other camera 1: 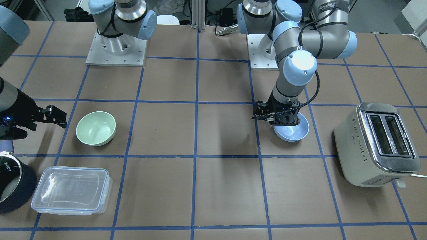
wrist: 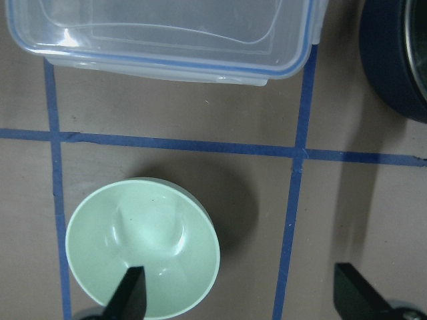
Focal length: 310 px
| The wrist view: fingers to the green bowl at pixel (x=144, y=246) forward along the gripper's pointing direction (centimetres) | 16 |
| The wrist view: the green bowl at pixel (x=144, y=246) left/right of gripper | left |
